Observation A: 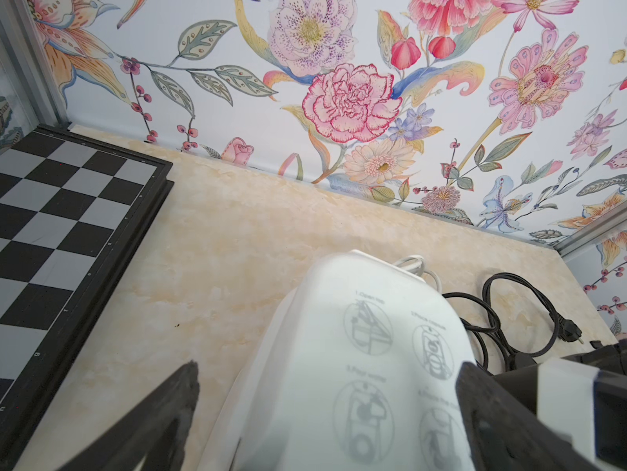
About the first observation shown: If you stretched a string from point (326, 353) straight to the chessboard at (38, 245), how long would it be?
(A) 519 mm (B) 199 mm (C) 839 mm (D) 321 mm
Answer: (D)
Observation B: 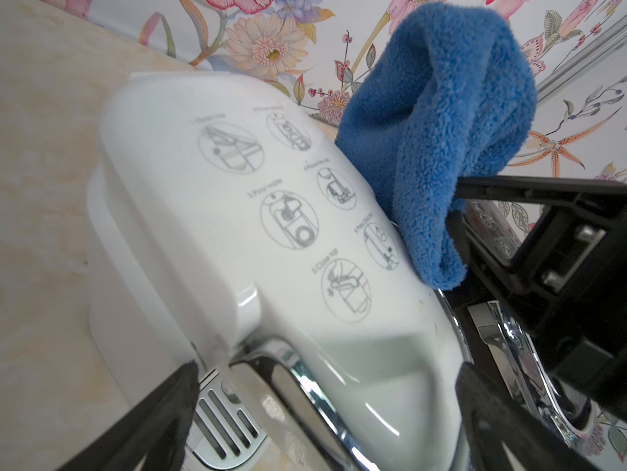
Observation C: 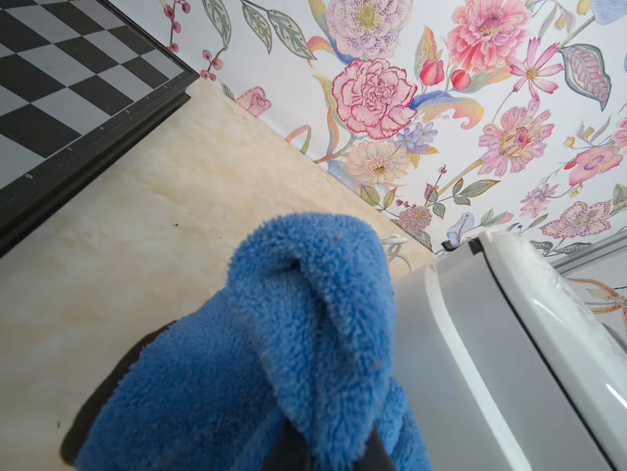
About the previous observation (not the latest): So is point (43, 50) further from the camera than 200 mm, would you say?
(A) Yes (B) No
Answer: (A)
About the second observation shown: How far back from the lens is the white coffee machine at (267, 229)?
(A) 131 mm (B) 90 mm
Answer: (B)
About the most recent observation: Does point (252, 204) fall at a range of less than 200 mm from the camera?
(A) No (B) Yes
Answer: (A)
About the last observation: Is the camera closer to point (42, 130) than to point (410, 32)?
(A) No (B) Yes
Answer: (B)
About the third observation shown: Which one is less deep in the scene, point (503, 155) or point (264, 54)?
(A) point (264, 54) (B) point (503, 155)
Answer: (A)
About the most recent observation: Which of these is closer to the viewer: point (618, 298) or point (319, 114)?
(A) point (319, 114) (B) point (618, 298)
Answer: (A)
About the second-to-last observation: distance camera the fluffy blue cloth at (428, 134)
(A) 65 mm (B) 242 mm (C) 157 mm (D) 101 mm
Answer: (D)
